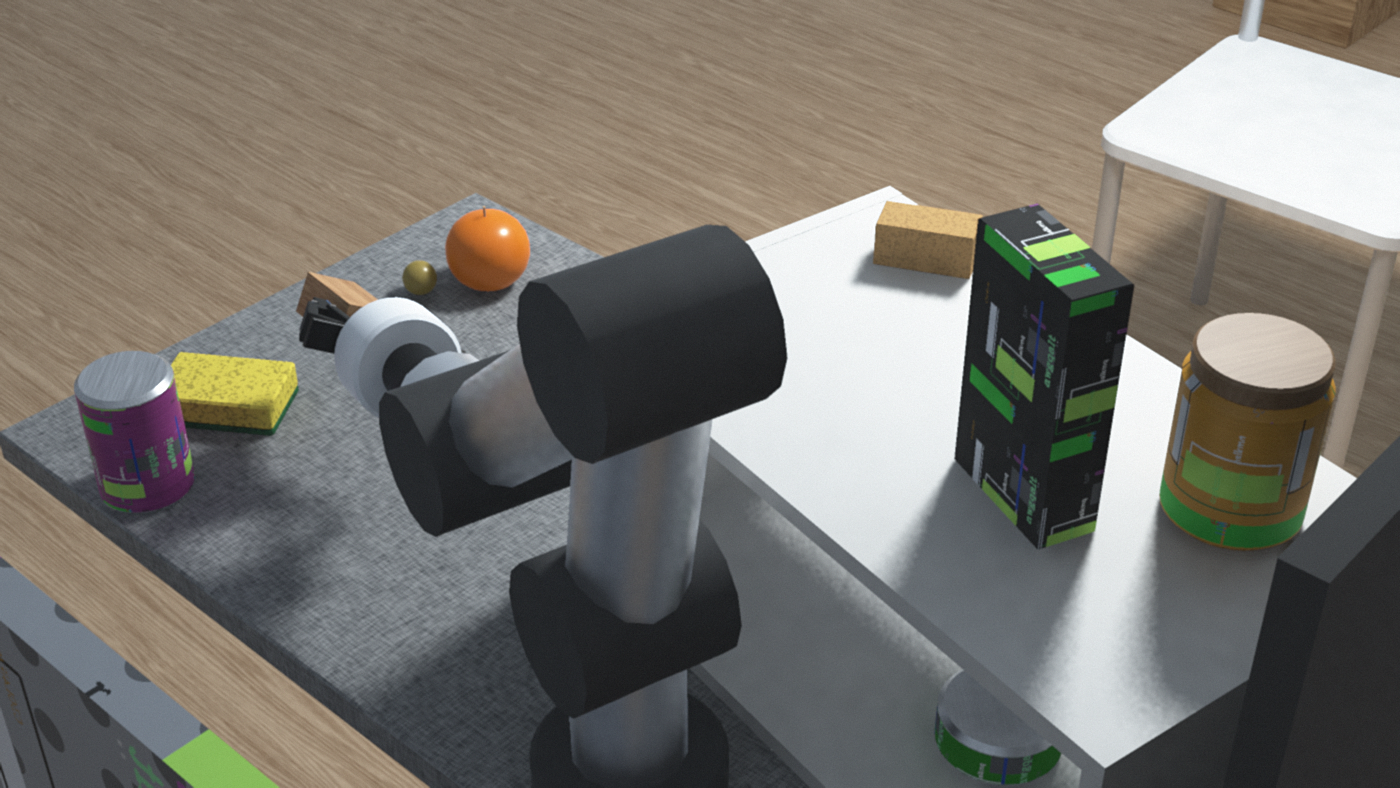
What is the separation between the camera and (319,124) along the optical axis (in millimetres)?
3500

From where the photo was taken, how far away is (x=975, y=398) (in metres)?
1.111

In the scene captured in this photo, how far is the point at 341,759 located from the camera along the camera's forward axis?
2.216 m

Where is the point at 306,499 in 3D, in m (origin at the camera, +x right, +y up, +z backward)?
(-0.311, -0.083, -1.478)

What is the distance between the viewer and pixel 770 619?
1.345 m

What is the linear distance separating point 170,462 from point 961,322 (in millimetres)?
621

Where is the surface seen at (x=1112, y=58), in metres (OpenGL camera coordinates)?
(0.820, 0.667, -3.715)

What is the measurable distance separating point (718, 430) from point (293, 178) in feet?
7.588

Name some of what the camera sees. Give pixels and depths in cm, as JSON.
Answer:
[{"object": "sponge", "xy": [234, 392], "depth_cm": 154.4}, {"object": "can", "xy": [988, 736], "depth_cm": 120.5}]

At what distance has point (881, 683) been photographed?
1.292m

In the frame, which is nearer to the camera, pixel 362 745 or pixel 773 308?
pixel 773 308

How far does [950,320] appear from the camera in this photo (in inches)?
50.48

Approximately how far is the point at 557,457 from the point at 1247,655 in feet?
1.331

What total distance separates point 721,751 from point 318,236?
6.988 feet

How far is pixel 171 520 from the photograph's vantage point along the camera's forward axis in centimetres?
145.8

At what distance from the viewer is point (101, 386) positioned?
55.69 inches

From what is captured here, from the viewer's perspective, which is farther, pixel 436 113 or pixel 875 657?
pixel 436 113
